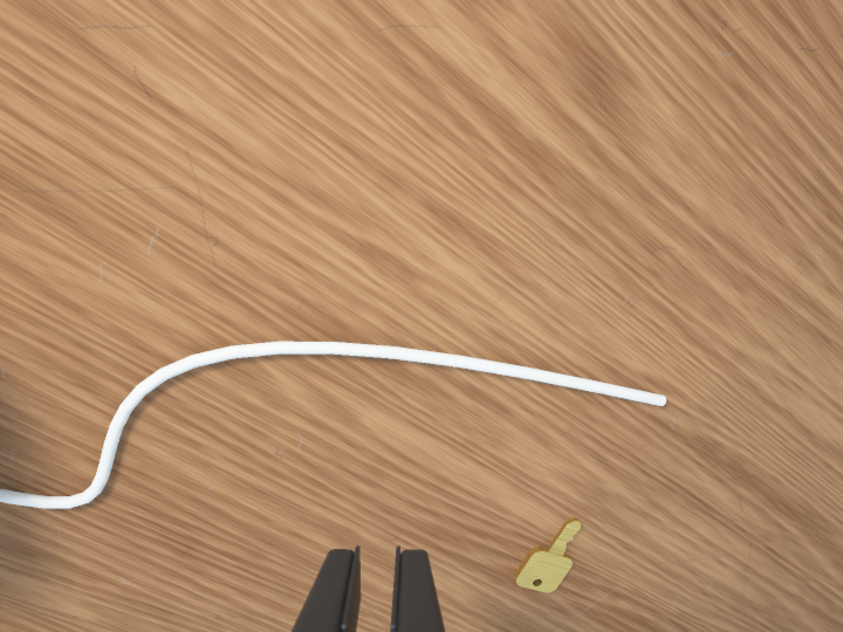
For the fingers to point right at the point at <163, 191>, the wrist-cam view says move up.
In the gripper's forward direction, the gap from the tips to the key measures 0.113 m.
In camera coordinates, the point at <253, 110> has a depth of 0.191 m.
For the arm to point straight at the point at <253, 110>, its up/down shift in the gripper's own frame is 0.107 m up.
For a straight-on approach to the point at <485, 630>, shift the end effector 0.038 m to the right and 0.110 m down.
